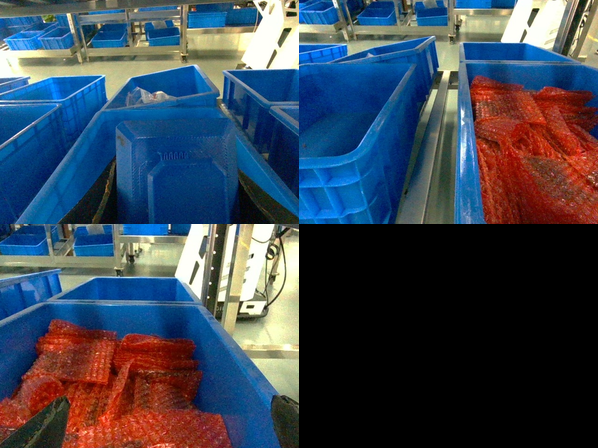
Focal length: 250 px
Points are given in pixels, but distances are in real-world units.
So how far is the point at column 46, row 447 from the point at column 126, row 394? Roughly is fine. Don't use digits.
twenty-nine centimetres
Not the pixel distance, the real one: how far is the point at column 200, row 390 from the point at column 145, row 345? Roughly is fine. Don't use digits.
thirteen centimetres
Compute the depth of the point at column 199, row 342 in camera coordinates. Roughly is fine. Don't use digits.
forty-six centimetres
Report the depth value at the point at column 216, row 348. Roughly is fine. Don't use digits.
thirty-six centimetres
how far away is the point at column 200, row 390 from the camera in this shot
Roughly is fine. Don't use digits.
forty-four centimetres
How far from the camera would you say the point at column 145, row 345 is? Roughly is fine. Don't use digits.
forty-six centimetres
